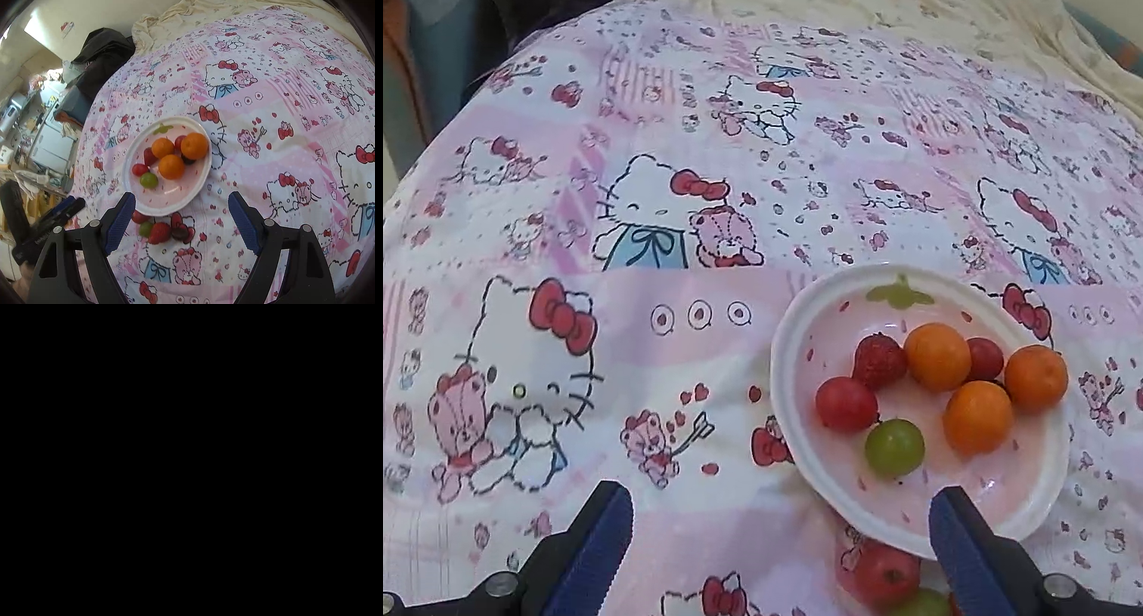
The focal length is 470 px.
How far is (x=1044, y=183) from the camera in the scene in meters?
0.45

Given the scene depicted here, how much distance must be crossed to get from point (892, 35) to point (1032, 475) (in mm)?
813

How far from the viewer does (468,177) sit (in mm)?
278

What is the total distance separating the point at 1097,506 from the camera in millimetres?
223

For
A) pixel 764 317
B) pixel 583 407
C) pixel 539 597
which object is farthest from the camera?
pixel 764 317

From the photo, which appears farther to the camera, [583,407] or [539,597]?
[583,407]

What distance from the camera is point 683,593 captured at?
0.555ft

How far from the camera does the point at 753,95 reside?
0.46 meters

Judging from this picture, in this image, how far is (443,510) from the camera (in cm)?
15.9

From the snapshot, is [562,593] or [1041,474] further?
[1041,474]

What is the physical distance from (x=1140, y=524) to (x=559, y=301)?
0.39 meters

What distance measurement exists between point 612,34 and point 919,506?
0.53 m

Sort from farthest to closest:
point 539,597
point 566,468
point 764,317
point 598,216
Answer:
point 598,216
point 764,317
point 566,468
point 539,597

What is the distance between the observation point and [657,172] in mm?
347

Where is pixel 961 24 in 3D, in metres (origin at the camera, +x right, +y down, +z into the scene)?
(0.484, -0.742, 0.946)

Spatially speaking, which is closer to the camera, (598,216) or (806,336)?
(806,336)

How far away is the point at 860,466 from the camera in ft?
0.78

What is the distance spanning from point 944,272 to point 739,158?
0.19m

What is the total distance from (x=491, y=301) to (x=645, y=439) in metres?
0.12

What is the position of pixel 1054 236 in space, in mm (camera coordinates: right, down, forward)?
(277, -77, 383)

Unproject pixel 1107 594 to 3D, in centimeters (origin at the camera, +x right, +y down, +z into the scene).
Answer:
(21.3, 16.8, 18.5)

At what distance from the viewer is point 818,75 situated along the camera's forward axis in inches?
20.05

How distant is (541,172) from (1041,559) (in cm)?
41.7
